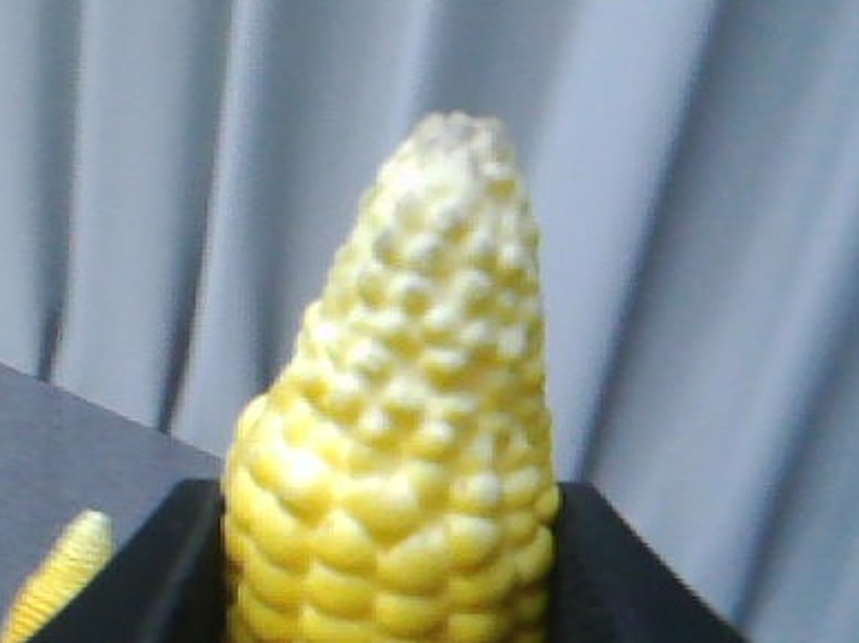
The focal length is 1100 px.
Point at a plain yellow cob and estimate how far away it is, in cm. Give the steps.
Position in the image: (392, 490)
Edge pixels: (222, 482), (558, 495)
Size in pixels = √((558 - 222)² + (495 - 482)²) = 336 px
True size ≈ 3.3 cm
Depth = focal length · true size / size in pixels = 1100 · 3.3 / 336 = 10.8 cm
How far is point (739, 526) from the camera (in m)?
0.687
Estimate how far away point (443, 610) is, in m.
0.099
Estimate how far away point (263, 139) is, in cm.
75.3
